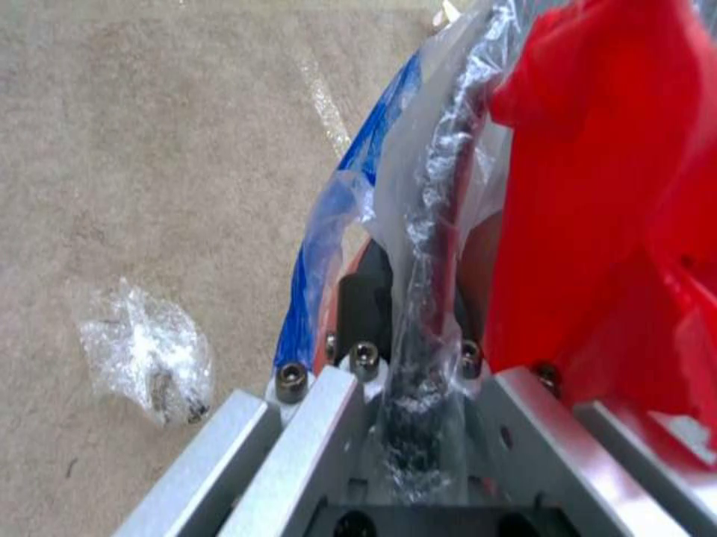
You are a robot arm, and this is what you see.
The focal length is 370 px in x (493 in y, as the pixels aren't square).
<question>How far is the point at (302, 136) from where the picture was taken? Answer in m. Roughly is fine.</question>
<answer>~0.62 meters</answer>
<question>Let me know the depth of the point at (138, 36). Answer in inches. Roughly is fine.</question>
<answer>~22 inches</answer>
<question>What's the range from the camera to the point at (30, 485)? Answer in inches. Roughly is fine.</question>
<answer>~14 inches</answer>
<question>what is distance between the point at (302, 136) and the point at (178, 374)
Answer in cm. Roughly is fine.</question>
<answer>~35 centimeters</answer>
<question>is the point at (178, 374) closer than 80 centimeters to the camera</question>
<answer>yep</answer>
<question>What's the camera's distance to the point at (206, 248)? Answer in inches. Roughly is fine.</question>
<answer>~19 inches</answer>
